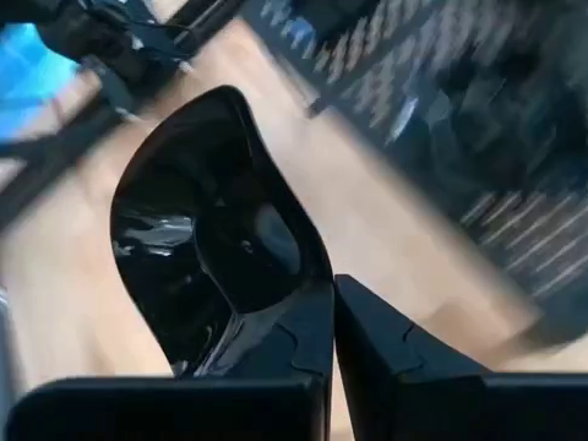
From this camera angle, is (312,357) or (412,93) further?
(412,93)

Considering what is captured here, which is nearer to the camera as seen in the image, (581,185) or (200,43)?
(581,185)

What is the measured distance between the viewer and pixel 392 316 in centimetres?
7.7

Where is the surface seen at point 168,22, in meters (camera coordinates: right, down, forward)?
(-0.183, -0.289, 0.580)

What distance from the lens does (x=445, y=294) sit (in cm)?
33.1

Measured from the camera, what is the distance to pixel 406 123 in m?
0.223

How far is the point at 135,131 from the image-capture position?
22.09 inches

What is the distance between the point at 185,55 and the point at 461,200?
1.587ft

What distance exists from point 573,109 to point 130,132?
0.530 m

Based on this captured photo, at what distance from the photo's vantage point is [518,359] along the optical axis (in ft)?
0.970

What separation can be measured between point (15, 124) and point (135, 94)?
0.296 meters

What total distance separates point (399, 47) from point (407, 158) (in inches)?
2.94

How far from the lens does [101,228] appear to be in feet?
1.743

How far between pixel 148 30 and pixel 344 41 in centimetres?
40.1

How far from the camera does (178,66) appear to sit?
0.553 metres

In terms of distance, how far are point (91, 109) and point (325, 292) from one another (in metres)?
0.619

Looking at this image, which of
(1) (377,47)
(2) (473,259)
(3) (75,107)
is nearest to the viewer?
(1) (377,47)

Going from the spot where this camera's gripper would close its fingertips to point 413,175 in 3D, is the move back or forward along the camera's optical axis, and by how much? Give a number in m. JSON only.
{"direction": "forward", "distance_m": 0.104}

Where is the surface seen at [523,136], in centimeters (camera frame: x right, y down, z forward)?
(11.3, -4.1, 19.2)

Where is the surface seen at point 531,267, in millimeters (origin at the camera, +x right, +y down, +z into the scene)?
(107, 21, 177)

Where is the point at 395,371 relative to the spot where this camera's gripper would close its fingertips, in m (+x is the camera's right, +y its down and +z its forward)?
(0.003, 0.003, -0.051)

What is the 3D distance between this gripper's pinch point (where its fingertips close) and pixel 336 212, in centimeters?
28.9

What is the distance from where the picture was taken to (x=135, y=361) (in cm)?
44.3

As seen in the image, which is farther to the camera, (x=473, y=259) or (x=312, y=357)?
(x=473, y=259)

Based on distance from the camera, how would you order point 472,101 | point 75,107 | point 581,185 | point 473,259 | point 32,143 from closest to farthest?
point 581,185, point 472,101, point 473,259, point 32,143, point 75,107

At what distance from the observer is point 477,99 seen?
0.207 metres

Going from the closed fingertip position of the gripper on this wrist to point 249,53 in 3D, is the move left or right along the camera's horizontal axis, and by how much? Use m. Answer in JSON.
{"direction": "left", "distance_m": 0.069}
